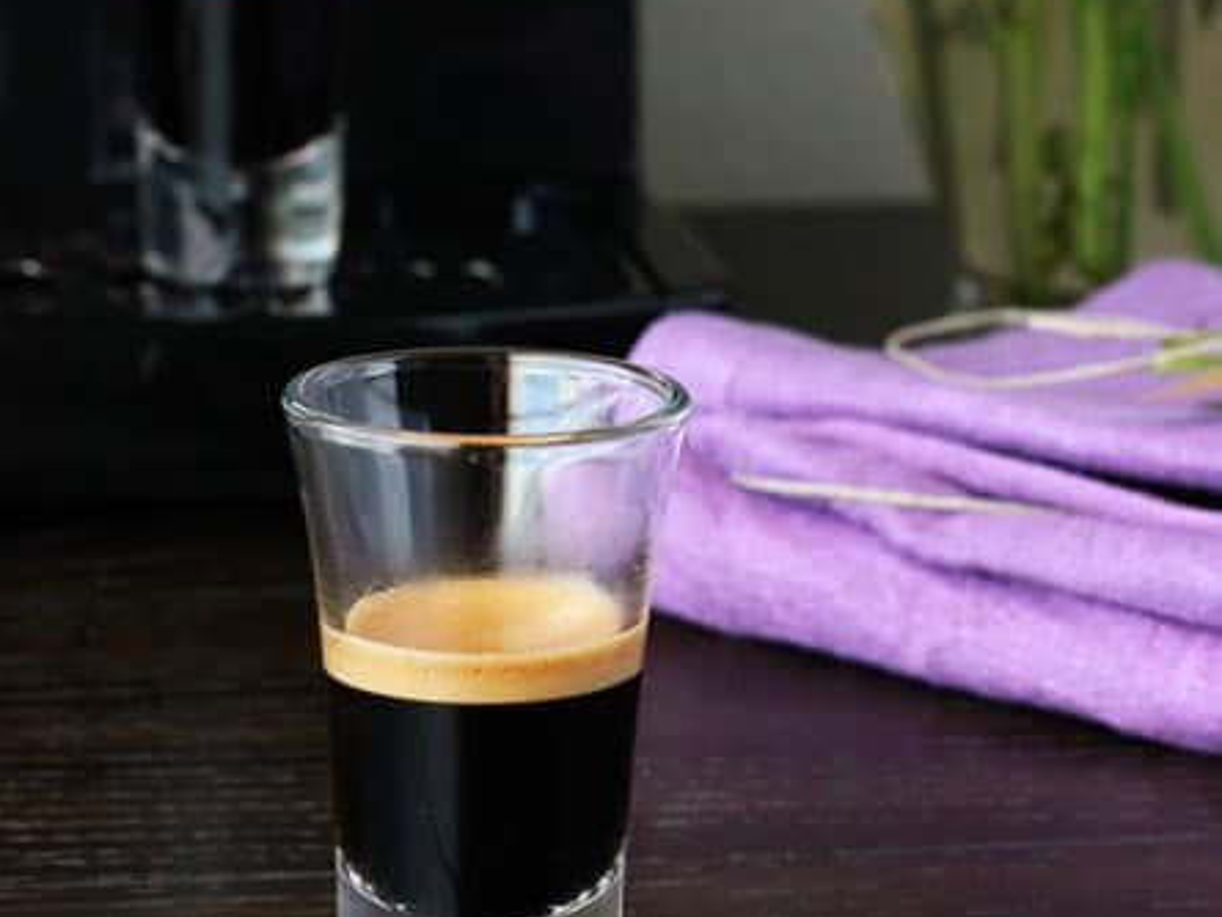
When the point at column 893, row 246 and the shot glass at column 483, row 698 are compared by distance to the camera, the closer is the shot glass at column 483, row 698.
The distance between the lens and the point at column 653, row 433 is 712 mm.
The crema foam layer at column 485, row 640 appears at a camera distance of 712 mm.
The depth at the espresso in glass at column 483, row 742 is 711 mm.
